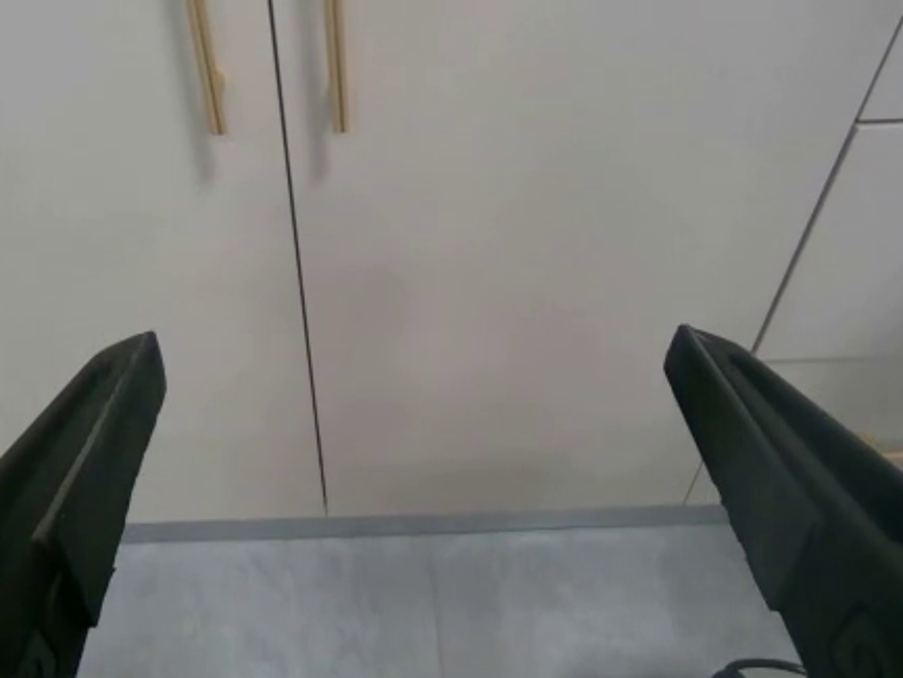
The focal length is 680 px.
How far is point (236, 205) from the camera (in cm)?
47.2
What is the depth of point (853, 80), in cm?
42.9
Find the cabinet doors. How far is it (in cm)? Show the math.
Pixel: (541, 249)
Edges: (303, 257), (789, 257)
Apparent size = 789 - 303 = 486 px
Actual size ≈ 37.0 cm
Distance = focal length · actual size / apparent size = 680 · 37.0 / 486 = 51.8 cm
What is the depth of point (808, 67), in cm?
42.3
